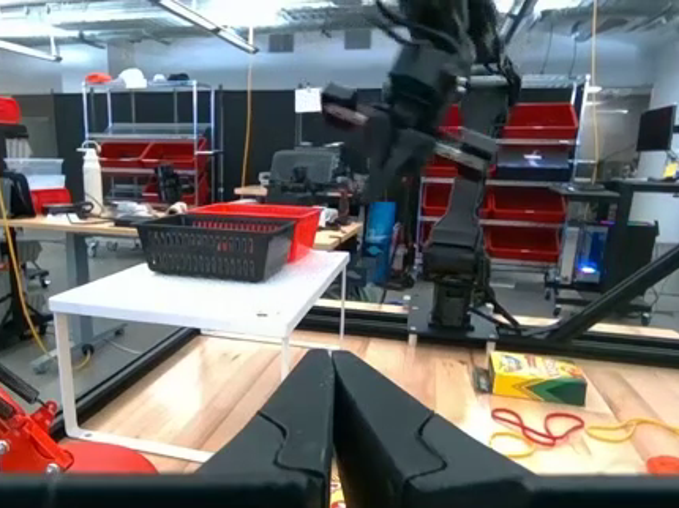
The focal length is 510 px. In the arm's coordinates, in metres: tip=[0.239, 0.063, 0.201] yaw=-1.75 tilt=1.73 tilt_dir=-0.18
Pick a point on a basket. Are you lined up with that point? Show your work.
Basket: pixel (226, 246)
Spot straight below the gripper: below the picture
Error right in the picture ≈ -0.072 m
Error up in the picture ≈ 0.402 m
Picture right, in the arm's axes = (cos(yaw), sin(yaw)) = (cos(-1.75), sin(-1.75)) = (-0.178, -0.984)
Picture up, in the arm's axes = (-sin(yaw), cos(yaw)) = (0.984, -0.178)
Move = error right * picture right + error up * picture up = -0.072 * (-0.178, -0.984) + 0.402 * (0.984, -0.178) = (0.408, -0.001) m
Goal = tip + move = (0.239, 0.063) + (0.408, -0.001) = (0.647, 0.062) m
Distance to move = sqrt(0.408^2 + (-0.001)^2) = 0.408 m
Lined up (within 0.02 m)? 0.408 >= 0.02, so no
